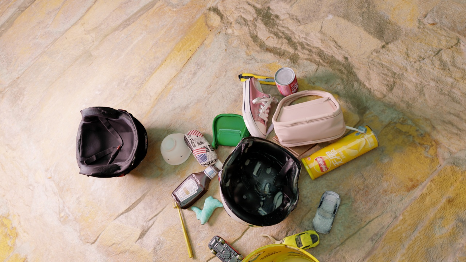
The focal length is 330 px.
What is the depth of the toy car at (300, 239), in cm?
92.6
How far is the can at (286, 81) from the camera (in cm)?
108.1
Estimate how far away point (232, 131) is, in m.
1.065
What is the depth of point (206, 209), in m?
1.045
